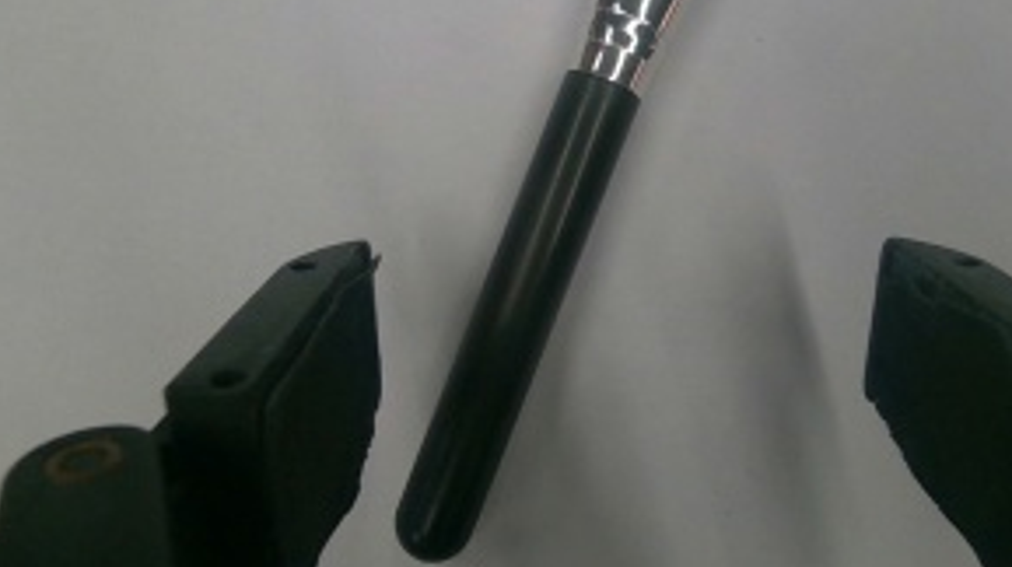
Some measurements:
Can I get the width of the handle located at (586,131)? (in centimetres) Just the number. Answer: 1.1
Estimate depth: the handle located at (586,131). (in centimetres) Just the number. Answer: 11.0
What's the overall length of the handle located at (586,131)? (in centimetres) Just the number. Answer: 7.4
